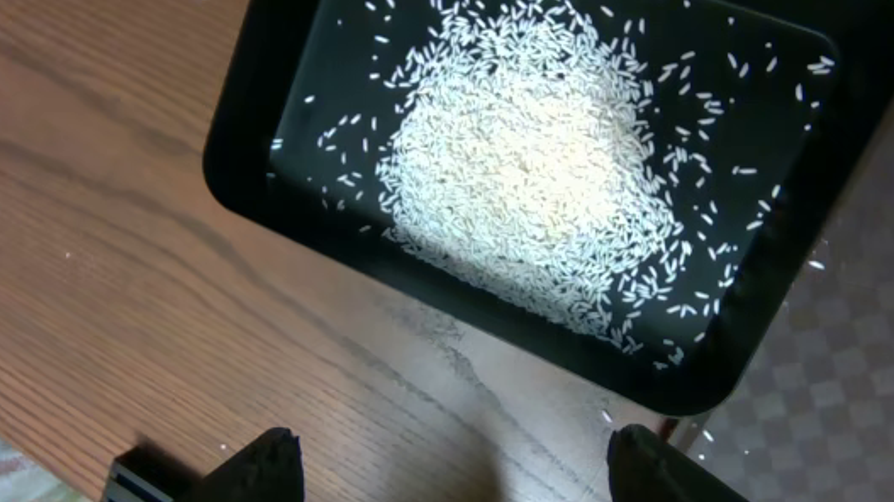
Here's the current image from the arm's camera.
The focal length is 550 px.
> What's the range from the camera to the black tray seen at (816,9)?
About 22.6 cm.
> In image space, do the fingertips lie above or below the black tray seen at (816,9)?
Below.
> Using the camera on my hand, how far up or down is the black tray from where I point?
Up: 6.7 cm.
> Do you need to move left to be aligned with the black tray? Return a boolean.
False
